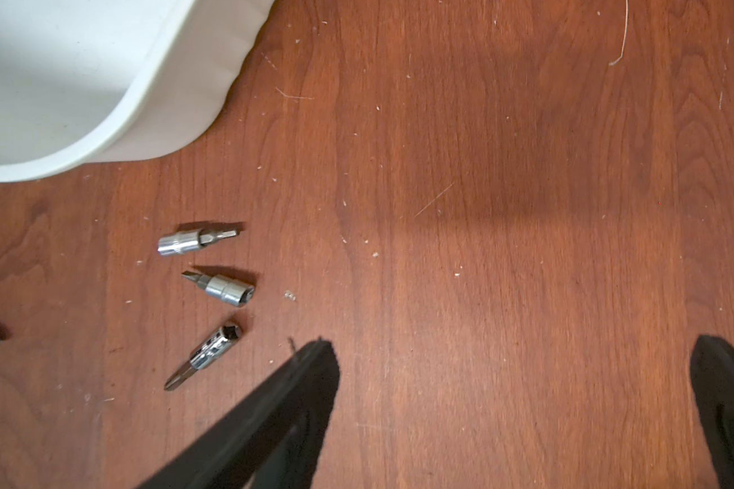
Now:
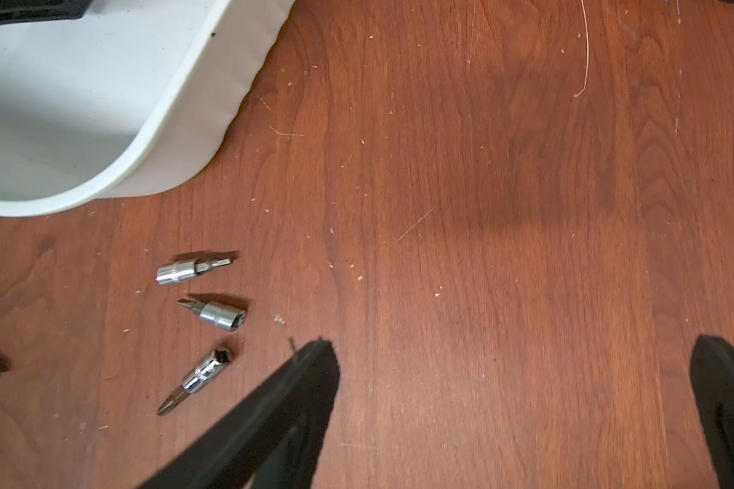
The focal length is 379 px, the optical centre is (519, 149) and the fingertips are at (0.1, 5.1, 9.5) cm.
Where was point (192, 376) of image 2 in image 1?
[199, 352]
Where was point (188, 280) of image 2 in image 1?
[192, 252]
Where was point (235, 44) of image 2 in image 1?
out of view
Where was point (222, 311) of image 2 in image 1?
[229, 285]
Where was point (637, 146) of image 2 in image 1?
[677, 122]
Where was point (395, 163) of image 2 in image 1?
[412, 132]
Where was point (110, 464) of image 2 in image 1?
[119, 436]
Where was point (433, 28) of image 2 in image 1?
out of view
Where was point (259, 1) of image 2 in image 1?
out of view
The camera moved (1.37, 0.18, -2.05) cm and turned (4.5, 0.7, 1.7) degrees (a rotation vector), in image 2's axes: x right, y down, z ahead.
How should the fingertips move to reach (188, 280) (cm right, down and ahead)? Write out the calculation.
Same point in image 1: (192, 252)
Lens distortion: small, but non-square pixels can throw off triangulation
Estimated depth ≈ 20.6 cm
Right of the camera ≈ -18.0 cm
Down from the camera ≈ 6.7 cm
Offset = (right, down, depth) − fingertips = (-18.0, 6.7, 20.6) − (0.1, 5.1, 9.5) = (-18.1, 1.6, 11.1) cm
Would closing now pinch that exact spot? no
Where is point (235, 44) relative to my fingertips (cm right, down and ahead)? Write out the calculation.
Same point in image 1: out of view, so can't triangulate
Estimated depth ≈ 18.6 cm
Right of the camera ≈ -14.0 cm
Down from the camera ≈ -4.8 cm
Offset = (right, down, depth) − fingertips = (-14.0, -4.8, 18.6) − (0.1, 5.1, 9.5) = (-14.1, -9.9, 9.1) cm
Would closing now pinch that exact spot? no
